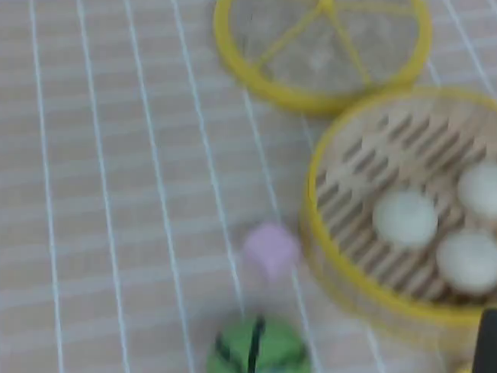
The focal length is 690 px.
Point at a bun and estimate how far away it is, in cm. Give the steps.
Location: (405, 217)
Edge pixels: (374, 207), (436, 228)
Size in pixels = √((436 - 374)² + (228 - 207)²) = 65 px
Physical size ≈ 5.1 cm
Distance from the camera = focal length · physical size / size in pixels = 690 · 5.1 / 65 = 54.1 cm
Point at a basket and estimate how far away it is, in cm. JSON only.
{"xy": [310, 209], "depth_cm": 52.6}
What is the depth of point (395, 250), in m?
0.553
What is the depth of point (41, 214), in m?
0.579
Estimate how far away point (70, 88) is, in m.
0.643
